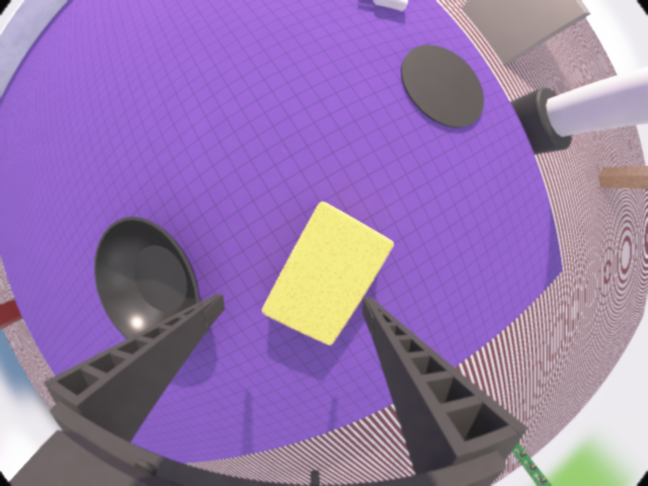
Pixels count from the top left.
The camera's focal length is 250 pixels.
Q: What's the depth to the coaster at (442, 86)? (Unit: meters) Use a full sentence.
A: In this image, the depth of the coaster at (442, 86) is roughly 0.197 m.
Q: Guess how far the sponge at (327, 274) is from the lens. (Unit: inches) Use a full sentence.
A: From the lens, the sponge at (327, 274) is about 7.3 in away.
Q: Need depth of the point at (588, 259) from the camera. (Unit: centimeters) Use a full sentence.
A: From the lens, the point at (588, 259) is about 116.4 cm away.
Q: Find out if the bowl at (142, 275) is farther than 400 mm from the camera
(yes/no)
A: No
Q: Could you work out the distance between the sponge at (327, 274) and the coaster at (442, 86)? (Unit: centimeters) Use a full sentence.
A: The vector from the sponge at (327, 274) to the coaster at (442, 86) has a length of 22.1 cm.
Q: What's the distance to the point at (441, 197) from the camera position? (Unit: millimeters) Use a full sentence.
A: The point at (441, 197) has a depth from the camera of 219 mm.
